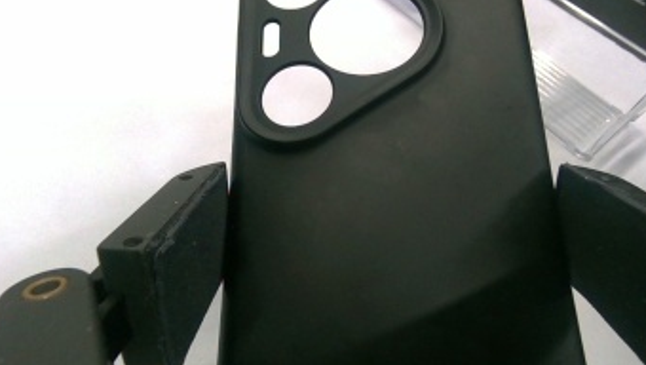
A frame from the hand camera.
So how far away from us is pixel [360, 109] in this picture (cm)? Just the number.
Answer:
9.3
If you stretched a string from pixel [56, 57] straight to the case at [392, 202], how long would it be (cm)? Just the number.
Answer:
20.7
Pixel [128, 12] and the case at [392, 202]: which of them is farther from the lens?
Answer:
pixel [128, 12]
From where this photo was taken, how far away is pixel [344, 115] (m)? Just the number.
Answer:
0.092
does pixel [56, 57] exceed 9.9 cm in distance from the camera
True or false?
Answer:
true
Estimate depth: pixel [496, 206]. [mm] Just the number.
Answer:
84
